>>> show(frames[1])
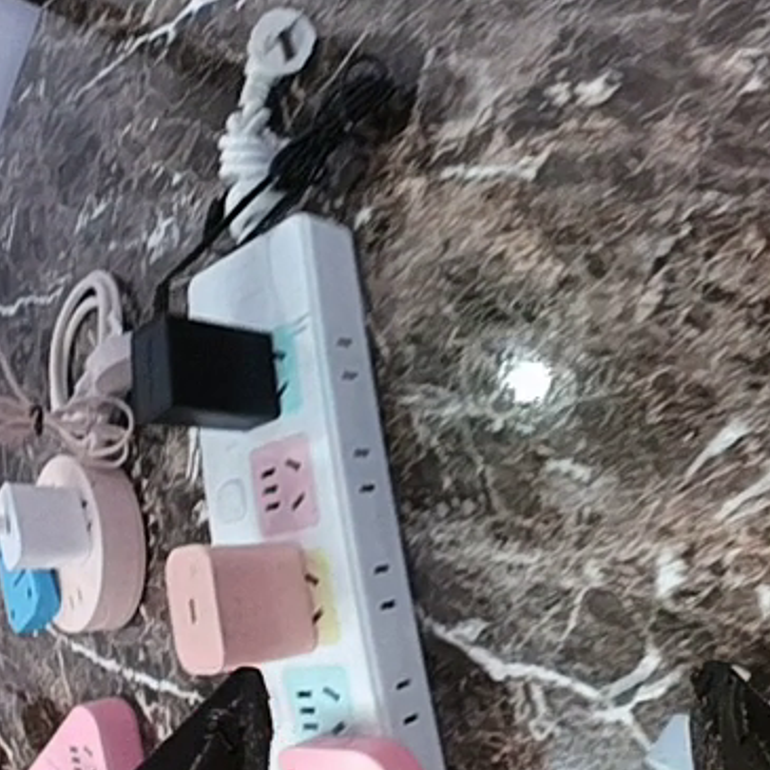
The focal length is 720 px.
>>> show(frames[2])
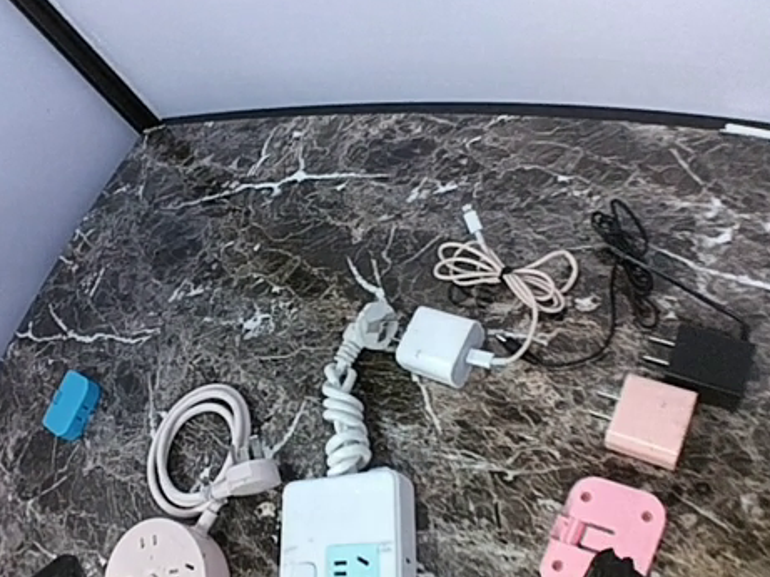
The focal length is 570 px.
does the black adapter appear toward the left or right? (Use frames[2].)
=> Right
